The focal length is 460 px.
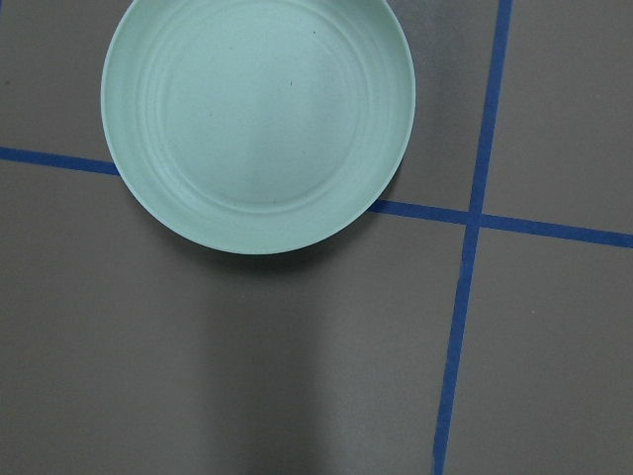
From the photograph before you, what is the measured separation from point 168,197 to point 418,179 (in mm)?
191

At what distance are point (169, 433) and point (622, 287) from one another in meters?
0.369

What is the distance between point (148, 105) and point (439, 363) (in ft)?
0.979

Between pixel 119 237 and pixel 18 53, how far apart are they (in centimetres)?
17.2

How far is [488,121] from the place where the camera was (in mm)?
350

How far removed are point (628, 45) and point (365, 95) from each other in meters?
0.204

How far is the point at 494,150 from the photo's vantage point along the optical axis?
350 millimetres

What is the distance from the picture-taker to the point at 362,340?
355 millimetres

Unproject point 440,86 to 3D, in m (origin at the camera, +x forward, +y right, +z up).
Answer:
(0.352, 0.096, 0.115)

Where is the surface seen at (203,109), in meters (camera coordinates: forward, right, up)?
(0.354, -0.088, 0.098)

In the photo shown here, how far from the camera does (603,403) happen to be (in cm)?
34.6

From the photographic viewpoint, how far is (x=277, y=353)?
1.175ft

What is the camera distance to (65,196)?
367 mm

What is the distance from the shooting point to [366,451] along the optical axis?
0.355 m

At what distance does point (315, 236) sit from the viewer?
33.2 centimetres

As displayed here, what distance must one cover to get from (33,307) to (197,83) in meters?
0.223

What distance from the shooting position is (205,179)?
352 mm

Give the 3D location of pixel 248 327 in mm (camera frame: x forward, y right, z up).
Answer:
(359, -53, -72)
